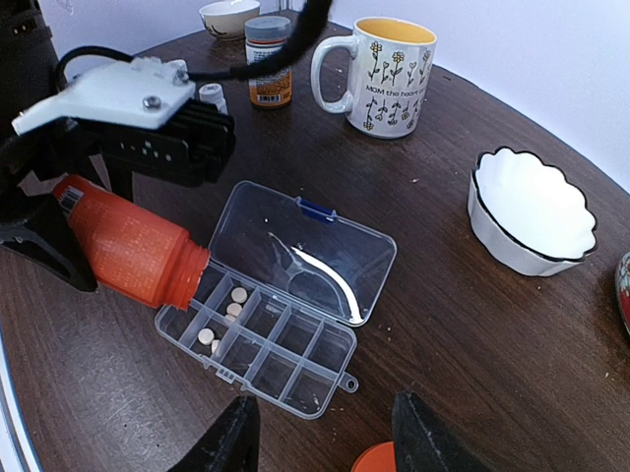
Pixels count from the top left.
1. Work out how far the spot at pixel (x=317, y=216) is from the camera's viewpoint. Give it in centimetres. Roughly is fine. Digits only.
27
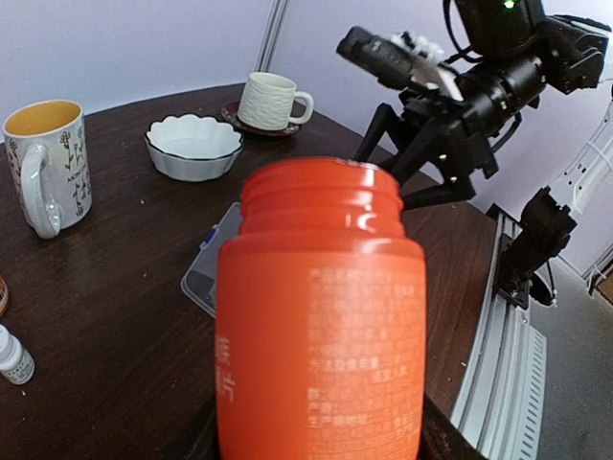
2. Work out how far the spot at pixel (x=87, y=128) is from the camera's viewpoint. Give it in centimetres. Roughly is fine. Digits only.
42
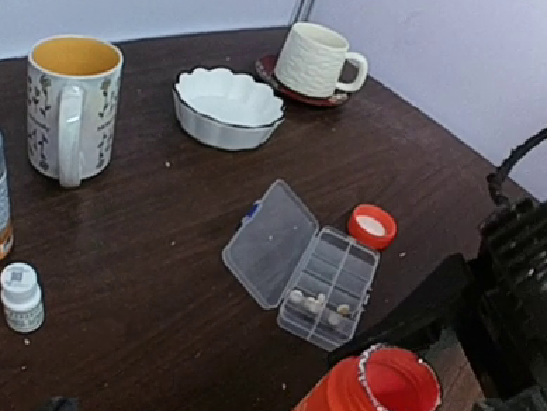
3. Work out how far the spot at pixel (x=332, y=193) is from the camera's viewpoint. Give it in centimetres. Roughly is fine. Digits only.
55
